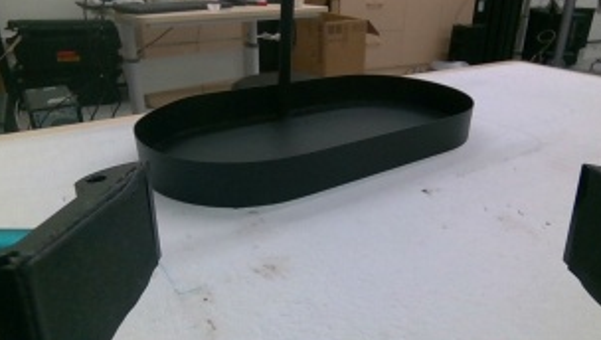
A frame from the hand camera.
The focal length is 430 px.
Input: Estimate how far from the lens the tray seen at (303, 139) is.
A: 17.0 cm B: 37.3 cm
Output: B
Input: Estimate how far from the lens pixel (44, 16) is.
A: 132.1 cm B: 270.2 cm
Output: B
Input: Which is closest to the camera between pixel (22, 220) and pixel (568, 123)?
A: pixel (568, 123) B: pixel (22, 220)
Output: B
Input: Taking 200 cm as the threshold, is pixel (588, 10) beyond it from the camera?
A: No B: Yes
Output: B
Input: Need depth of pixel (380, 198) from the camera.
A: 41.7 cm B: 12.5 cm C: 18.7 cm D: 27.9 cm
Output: D
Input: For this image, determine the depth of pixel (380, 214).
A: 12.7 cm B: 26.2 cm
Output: B
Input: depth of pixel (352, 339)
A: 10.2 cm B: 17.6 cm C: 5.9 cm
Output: B
